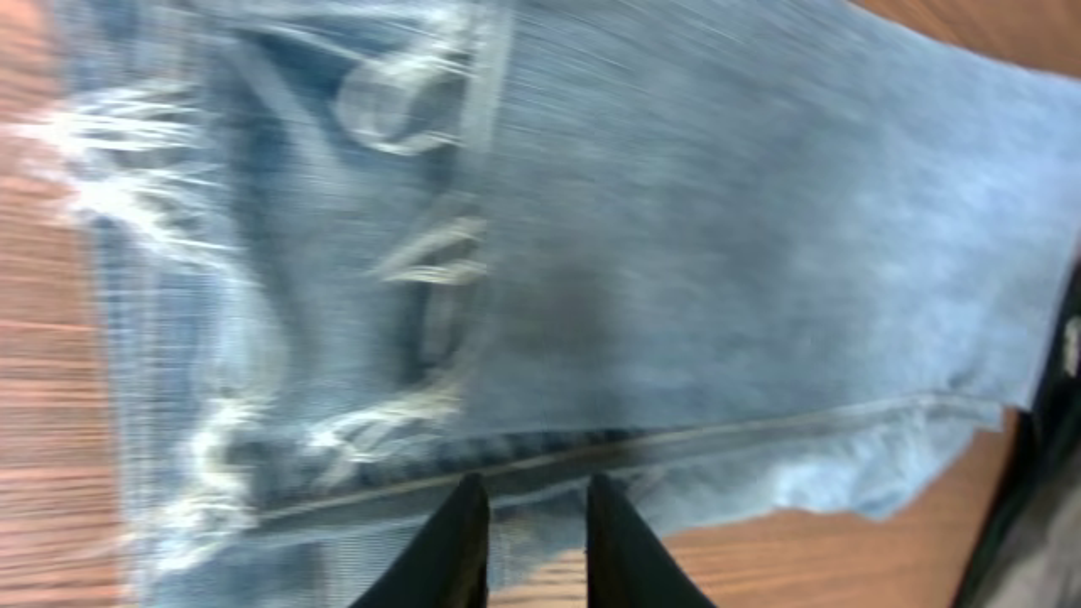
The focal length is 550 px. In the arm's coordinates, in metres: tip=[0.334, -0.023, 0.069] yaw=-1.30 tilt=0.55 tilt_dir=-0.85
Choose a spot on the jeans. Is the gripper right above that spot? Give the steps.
Jeans: at (531, 242)
Going straight down, the gripper lands at: (408, 365)
Gap right in the image ≈ 0.042 m
Gap up in the image ≈ 0.034 m
Image right, in the arm's axes = (cos(yaw), sin(yaw)) = (cos(-1.30), sin(-1.30)) = (0.267, -0.964)
Image up, in the arm's axes = (-sin(yaw), cos(yaw)) = (0.964, 0.267)
Move = gap right × image right + gap up × image up = 0.042 × (0.267, -0.964) + 0.034 × (0.964, 0.267) = (0.044, -0.031) m
Target = tip + move = (0.334, -0.023) + (0.044, -0.031) = (0.378, -0.054) m
Length of the move = √(0.044² + (-0.031)²) = 0.054 m
Lined up (within 0.02 m)? 0.054 ≥ 0.02, so no
